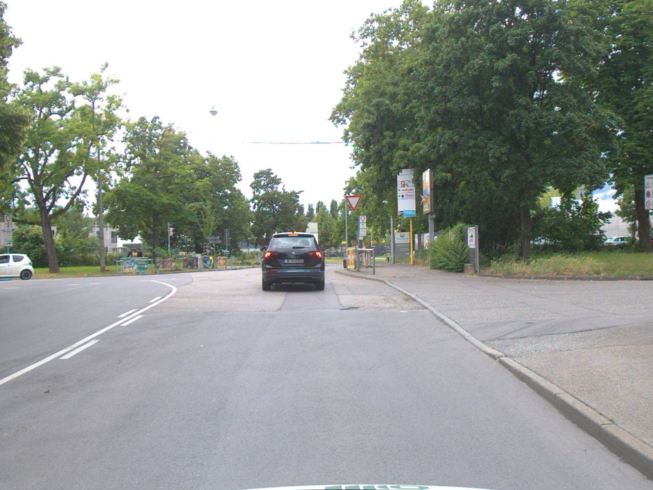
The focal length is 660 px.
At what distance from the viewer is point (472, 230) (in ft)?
76.9

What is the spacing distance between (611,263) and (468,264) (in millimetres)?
4952

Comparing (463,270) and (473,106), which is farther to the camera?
(463,270)

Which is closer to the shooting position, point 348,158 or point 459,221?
point 459,221

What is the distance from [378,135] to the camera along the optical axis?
37.6 metres

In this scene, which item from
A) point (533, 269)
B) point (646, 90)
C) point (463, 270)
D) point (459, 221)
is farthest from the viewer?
point (646, 90)

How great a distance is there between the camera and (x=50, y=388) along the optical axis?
709 centimetres

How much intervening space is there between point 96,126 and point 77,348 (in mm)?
38413

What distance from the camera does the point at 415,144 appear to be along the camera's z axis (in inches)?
1246

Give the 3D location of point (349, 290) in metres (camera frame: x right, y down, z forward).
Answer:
(0.65, 1.22, 18.48)

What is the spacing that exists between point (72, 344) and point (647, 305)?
32.4 feet

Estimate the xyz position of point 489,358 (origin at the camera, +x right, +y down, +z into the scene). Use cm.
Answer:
(203, 135, 818)

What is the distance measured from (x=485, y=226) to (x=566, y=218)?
978cm

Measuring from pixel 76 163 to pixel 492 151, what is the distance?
30376 millimetres

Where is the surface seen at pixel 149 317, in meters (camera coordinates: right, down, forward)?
(-3.47, 1.35, 13.05)

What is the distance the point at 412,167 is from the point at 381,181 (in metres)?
5.67

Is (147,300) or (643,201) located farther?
(643,201)

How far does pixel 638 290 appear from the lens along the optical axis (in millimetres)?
14937

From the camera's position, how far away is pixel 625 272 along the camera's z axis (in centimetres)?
1985

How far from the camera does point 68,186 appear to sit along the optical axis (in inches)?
1951

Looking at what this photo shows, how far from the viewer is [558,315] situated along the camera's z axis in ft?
36.5

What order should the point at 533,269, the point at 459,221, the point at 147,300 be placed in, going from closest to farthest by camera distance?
1. the point at 147,300
2. the point at 533,269
3. the point at 459,221

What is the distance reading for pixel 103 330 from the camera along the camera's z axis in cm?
1156
